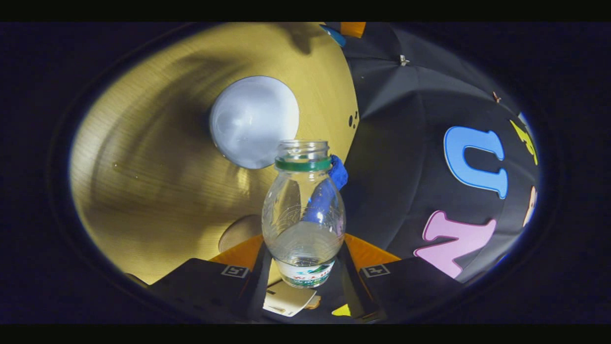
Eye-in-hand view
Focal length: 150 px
Comparing the spot at column 351, row 240 with the spot at column 300, row 225, the object at greater depth is the spot at column 351, row 240.
The Euclidean distance from the spot at column 351, row 240 to the spot at column 282, row 193 measures 7.8 cm.
The spot at column 337, row 248 has a depth from the camera of 9.8 cm.
